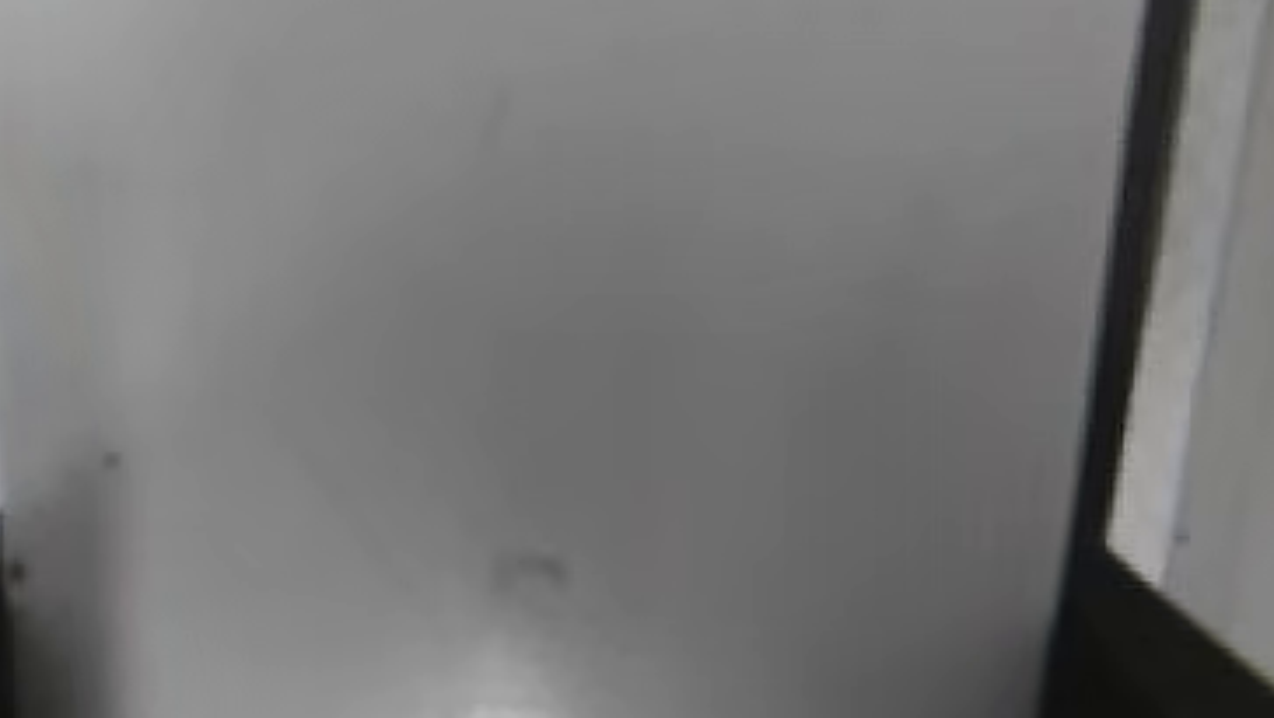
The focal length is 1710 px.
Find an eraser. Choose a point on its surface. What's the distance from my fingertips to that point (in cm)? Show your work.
Where the fingertips would meet: at (509, 608), depth: about 12.1 cm
Eraser: at (554, 173), depth: about 8.9 cm
Forward = object depth - fingertip depth = 8.9 - 12.1 = -3.2 cm
Right of the fingertips: about 0.3 cm
Down from the fingertips: about -2.9 cm
Straight-line distance = sqrt(forward^2 + right^2 + down^2) = sqrt((-3.2)^2 + 0.3^2 + (-2.9)^2) = 4.3 cm
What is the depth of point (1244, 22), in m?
0.128
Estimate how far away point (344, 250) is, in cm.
9.1
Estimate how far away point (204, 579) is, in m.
0.097
